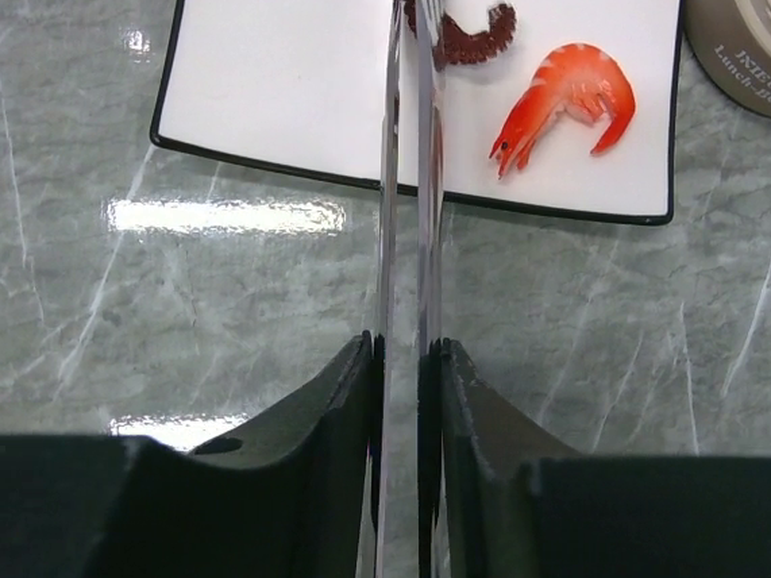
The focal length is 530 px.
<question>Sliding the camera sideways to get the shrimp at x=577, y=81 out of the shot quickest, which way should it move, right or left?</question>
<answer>left</answer>
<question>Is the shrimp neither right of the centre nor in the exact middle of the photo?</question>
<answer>no</answer>
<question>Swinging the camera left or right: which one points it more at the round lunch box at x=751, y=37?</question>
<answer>right</answer>
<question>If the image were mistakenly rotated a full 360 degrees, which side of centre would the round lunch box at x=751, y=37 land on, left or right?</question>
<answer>right</answer>
